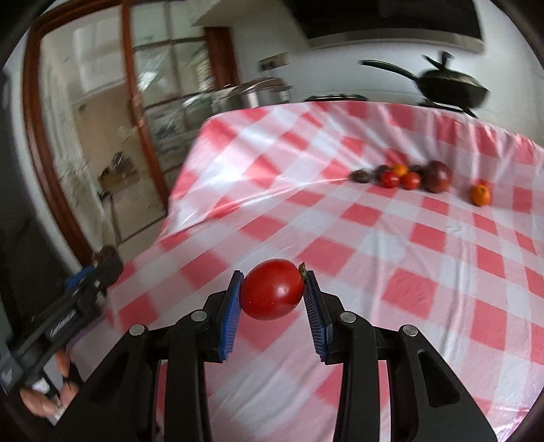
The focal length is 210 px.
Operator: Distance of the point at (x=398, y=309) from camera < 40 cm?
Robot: Yes
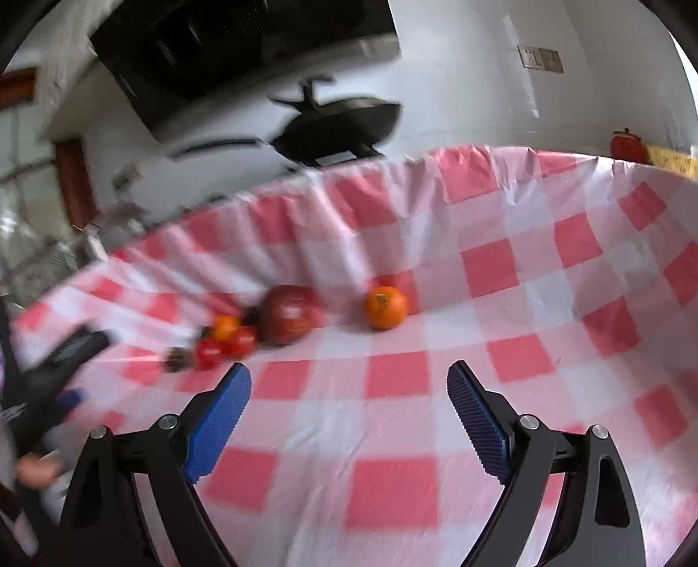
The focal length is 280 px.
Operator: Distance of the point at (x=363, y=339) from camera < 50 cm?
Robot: Yes
